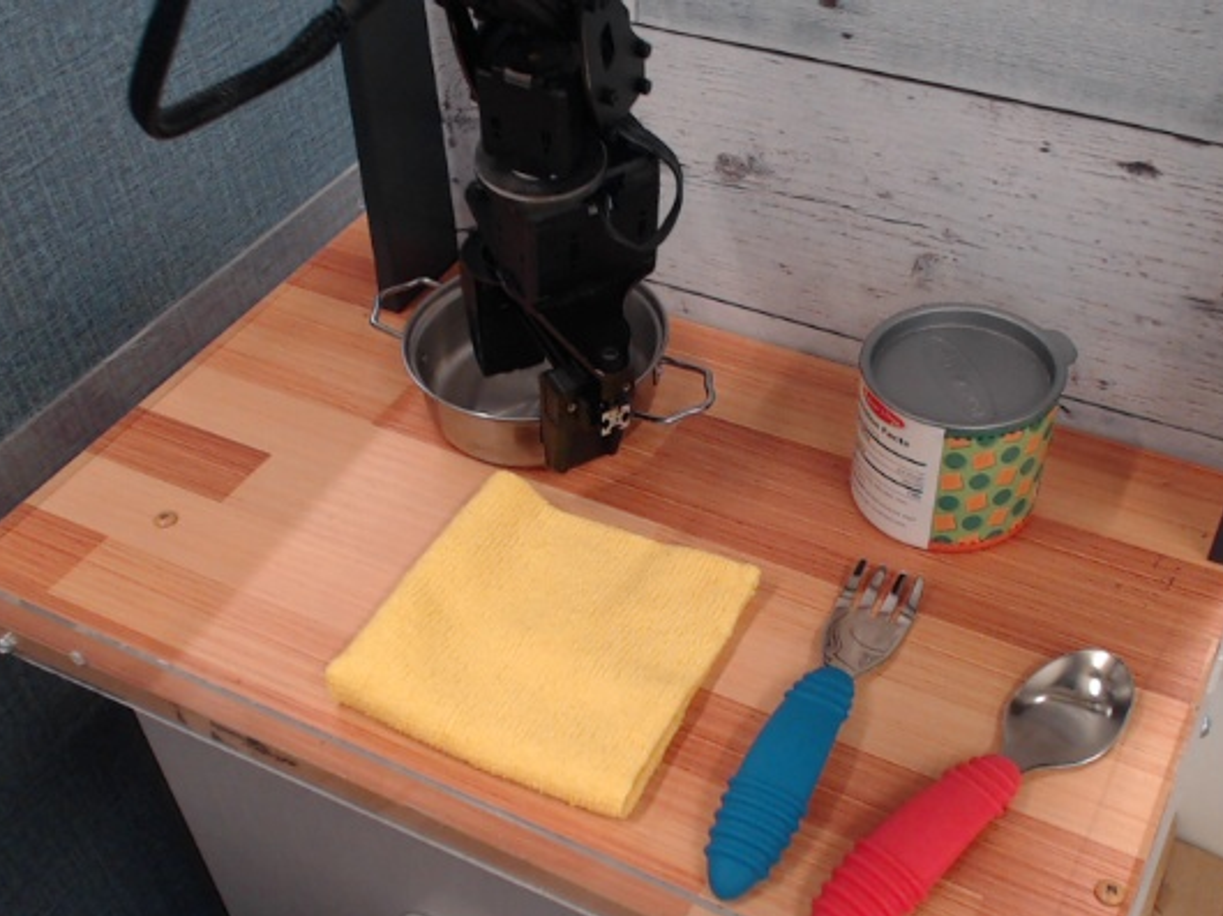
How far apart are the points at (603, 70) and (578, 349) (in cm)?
8.6
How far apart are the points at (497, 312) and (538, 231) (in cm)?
7.7
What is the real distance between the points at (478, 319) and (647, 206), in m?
0.086
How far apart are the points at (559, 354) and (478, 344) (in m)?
0.059
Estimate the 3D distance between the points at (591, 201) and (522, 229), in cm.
2.3
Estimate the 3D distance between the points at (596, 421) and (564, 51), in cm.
11.3
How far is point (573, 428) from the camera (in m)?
0.459
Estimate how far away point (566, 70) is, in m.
0.391
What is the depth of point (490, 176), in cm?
41.5
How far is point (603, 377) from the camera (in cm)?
43.8
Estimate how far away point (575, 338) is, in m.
0.439
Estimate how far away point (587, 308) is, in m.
0.447
